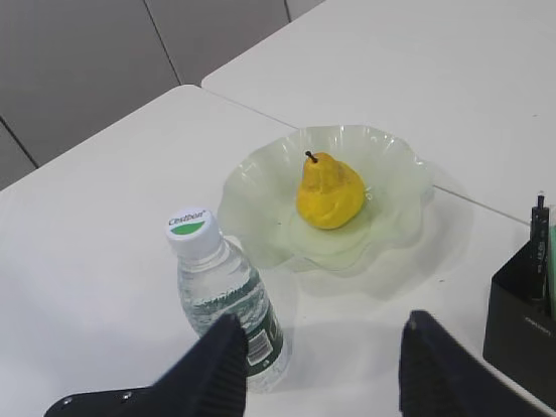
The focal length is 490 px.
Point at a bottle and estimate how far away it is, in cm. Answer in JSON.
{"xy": [225, 292], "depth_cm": 33.7}
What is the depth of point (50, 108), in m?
1.147
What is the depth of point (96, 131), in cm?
124.8
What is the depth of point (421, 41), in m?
0.809
